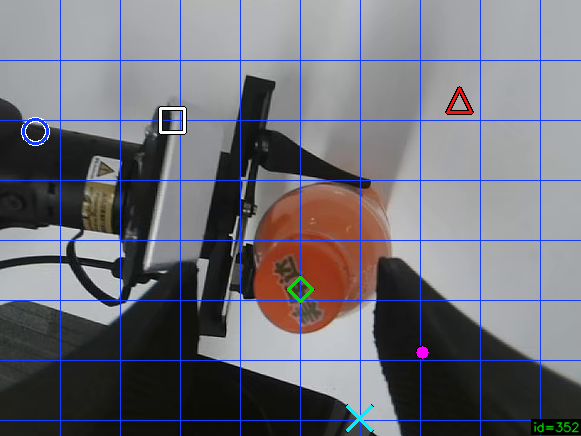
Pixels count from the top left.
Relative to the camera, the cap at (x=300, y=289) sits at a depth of 0.14 m.
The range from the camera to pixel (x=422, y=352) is 0.09 m.
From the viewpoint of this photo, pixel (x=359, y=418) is 0.39 m away.
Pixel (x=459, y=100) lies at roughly 0.35 m from the camera.
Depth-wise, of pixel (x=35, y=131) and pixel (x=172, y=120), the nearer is pixel (x=172, y=120).
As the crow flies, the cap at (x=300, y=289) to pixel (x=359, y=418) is 0.30 m.
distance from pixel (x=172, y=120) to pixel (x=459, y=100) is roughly 0.24 m
